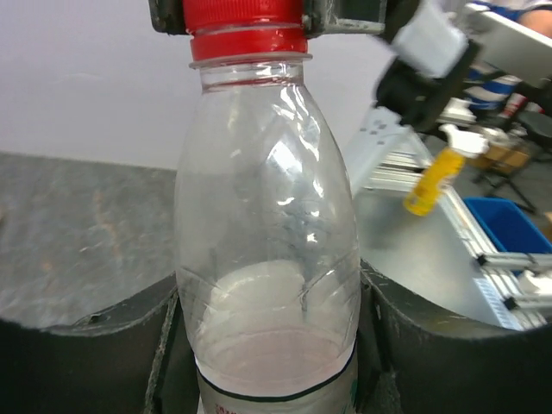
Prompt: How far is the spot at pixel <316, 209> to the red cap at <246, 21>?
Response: 4.6 centimeters

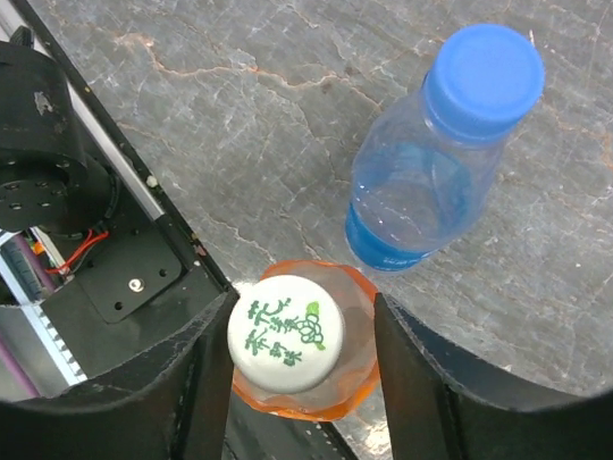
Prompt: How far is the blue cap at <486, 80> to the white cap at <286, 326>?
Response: 9.0 centimeters

